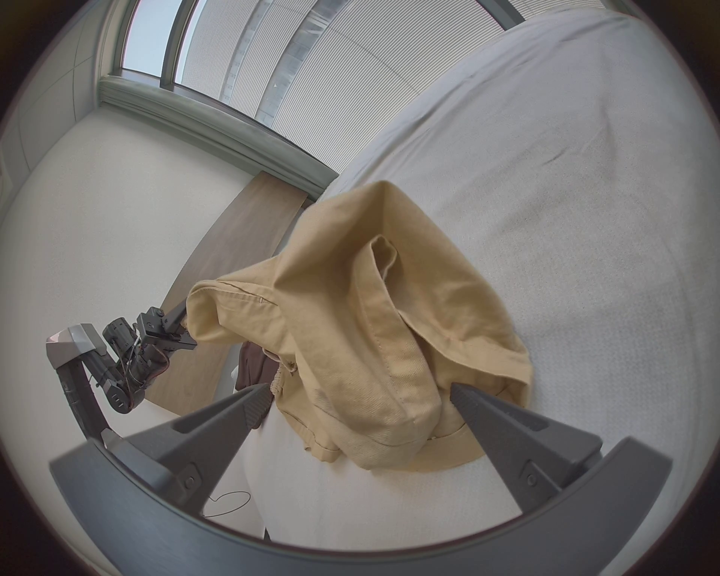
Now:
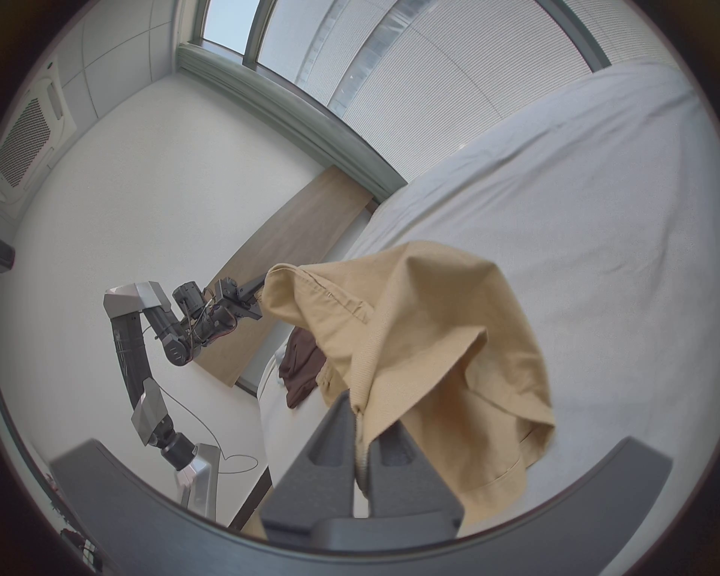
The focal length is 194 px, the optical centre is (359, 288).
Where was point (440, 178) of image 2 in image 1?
[366, 159]
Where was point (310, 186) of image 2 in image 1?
[241, 196]
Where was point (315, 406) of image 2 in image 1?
[276, 419]
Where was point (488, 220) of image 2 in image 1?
[410, 171]
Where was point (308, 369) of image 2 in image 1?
[263, 382]
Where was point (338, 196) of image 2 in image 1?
[272, 201]
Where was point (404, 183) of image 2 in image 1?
[336, 176]
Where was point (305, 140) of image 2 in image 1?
[229, 152]
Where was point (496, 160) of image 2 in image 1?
[414, 123]
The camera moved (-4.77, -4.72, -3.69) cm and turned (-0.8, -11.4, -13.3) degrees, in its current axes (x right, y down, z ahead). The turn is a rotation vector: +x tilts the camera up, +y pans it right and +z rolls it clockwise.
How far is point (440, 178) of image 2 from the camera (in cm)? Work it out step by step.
Match in image 1: (366, 159)
Lens distortion: too large to triangulate
Depth ≈ 69.6 cm
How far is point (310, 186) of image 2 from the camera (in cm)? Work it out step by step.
Match in image 1: (241, 196)
Lens distortion: too large to triangulate
Depth ≈ 117.5 cm
